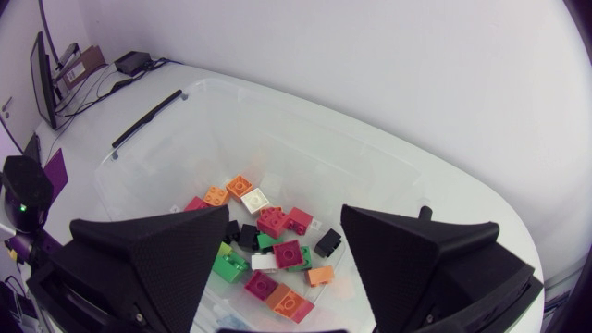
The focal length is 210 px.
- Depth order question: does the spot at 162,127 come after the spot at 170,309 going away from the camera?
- Yes.
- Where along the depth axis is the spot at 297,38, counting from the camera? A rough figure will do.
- 16 inches.
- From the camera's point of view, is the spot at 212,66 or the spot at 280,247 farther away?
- The spot at 212,66.
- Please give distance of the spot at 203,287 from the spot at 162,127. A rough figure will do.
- 8 inches.
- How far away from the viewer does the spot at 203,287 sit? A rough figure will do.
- 3 inches.
